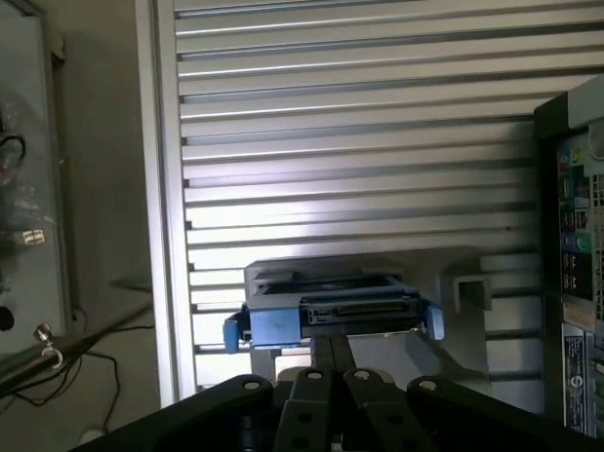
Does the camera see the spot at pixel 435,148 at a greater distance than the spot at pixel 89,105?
no

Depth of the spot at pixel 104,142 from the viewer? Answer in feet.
4.0 ft

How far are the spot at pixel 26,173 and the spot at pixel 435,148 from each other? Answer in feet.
3.8 ft

